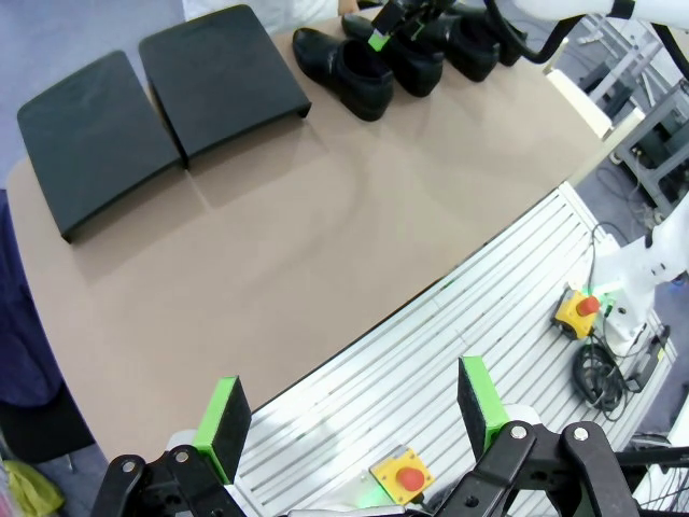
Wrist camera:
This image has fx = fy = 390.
which is deeper the spot at pixel [234, 252] or the spot at pixel [538, 123]
Reply in plain English. The spot at pixel [538, 123] is farther.
In three-dimensional space, how far apart are the spot at pixel [308, 291] and the spot at pixel [144, 150], in centimeters? Reply in plain English. It's about 31.7 centimeters.
Seen from the camera, which is farther off, the spot at pixel [487, 207] or the spot at pixel [308, 291]? Reply in plain English. That's the spot at pixel [487, 207].
How far would I have to move to get from the spot at pixel [134, 209] to the spot at pixel [283, 52] in a straight line, in centimeters? Reply in plain English. They're about 42.6 centimeters apart.
